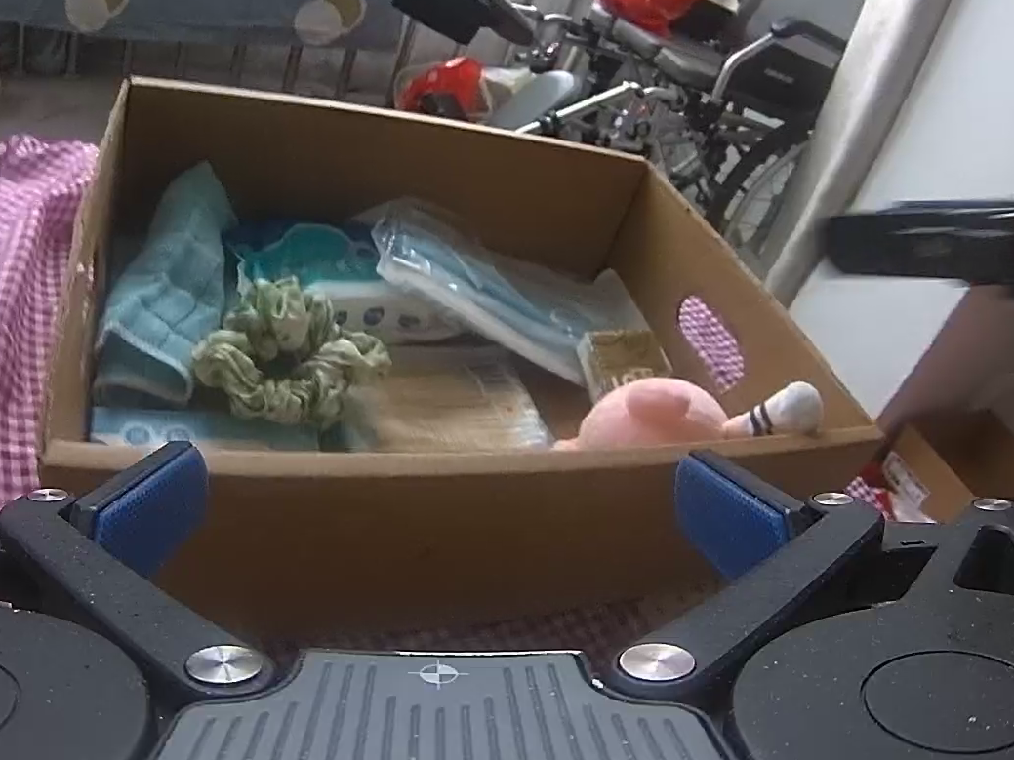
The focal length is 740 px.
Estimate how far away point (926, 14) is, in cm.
88.6
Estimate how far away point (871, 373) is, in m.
1.006
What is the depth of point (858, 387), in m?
1.023
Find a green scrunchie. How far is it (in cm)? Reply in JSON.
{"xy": [279, 327], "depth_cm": 32.2}
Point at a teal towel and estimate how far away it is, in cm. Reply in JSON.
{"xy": [165, 300], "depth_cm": 33.1}
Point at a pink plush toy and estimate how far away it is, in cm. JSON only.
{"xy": [647, 411], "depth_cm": 30.9}
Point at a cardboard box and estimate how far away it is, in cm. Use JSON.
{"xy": [305, 547], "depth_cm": 21.7}
